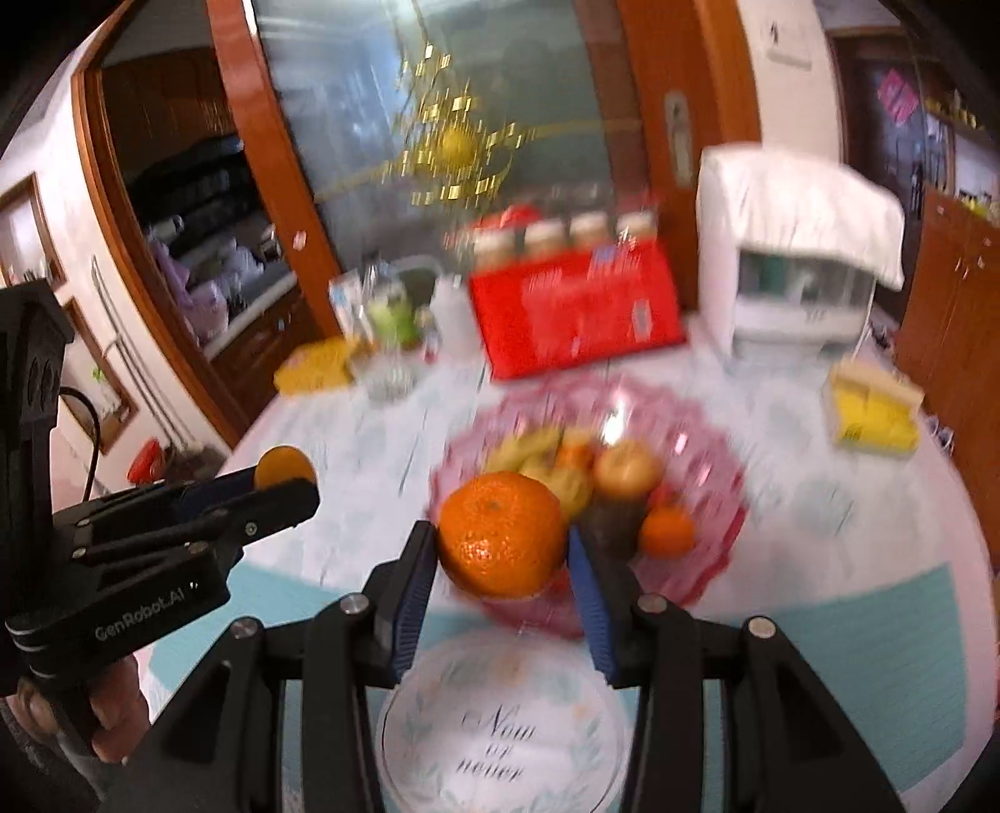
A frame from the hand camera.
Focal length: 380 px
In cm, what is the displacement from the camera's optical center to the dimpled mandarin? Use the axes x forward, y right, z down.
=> (10.8, 0.0, 3.0)
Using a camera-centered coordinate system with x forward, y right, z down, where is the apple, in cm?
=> (31.7, 10.9, 3.3)
